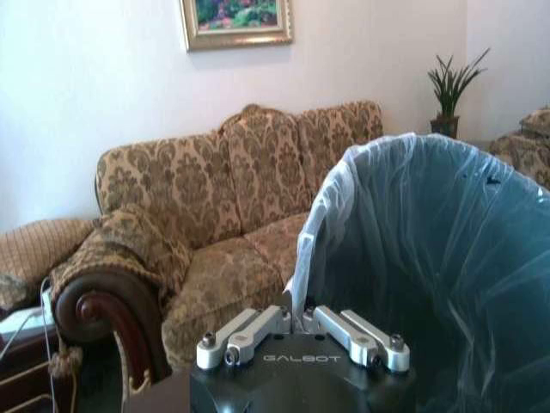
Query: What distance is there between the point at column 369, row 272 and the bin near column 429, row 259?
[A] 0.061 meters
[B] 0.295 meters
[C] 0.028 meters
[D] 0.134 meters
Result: [A]
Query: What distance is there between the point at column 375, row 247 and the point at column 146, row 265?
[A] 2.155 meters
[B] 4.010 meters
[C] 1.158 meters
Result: [C]
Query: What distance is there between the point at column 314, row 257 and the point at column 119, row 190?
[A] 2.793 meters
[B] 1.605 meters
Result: [B]
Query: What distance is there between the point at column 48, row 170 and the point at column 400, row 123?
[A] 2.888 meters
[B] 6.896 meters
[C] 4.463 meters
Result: [A]
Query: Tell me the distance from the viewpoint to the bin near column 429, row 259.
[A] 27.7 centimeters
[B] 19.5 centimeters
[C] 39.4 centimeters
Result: [A]
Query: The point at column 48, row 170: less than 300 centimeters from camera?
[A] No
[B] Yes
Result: [B]
